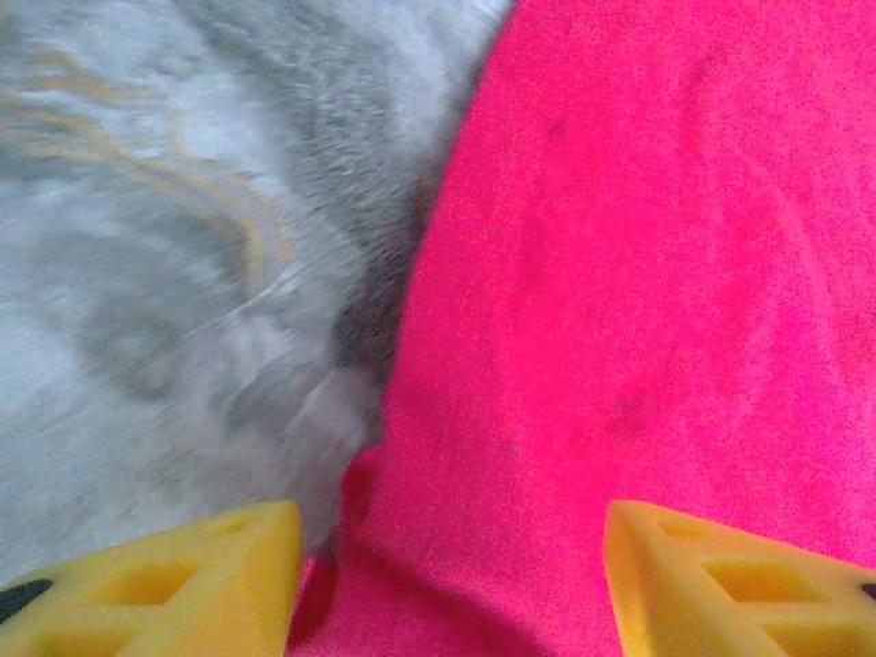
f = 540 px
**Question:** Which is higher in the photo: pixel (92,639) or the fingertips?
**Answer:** In the photo, the fingertips appear higher than pixel (92,639).

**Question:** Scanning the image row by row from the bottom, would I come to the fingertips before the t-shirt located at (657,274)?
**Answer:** Yes.

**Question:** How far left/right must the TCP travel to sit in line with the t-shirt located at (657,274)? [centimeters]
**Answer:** I'd say 5.7 cm right.

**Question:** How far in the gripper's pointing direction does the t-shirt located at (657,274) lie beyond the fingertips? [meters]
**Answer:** It's 0.072 m.

